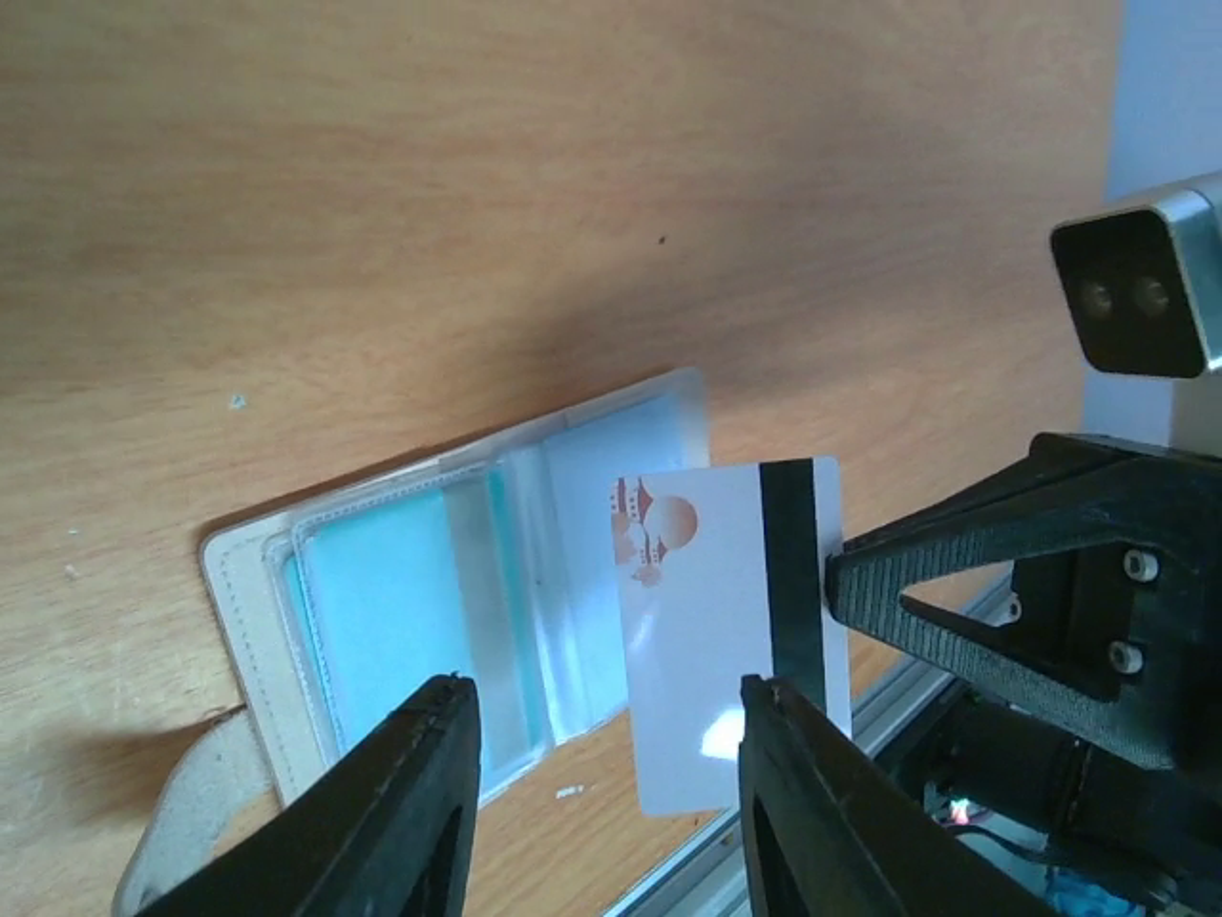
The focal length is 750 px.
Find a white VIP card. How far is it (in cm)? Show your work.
Position in the image: (722, 549)
Endpoints: (626, 647), (840, 626)
Apparent span = √((840 − 626)² + (647 − 626)²) = 215 px
Real span ≈ 5.1 cm
Depth = focal length × real span ÷ apparent span = 750 × 5.1 ÷ 215 = 17.8 cm
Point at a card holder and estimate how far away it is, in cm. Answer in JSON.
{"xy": [461, 562], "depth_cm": 19.4}
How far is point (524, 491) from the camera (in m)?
0.205
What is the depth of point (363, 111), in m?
0.166
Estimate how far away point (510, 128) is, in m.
0.194
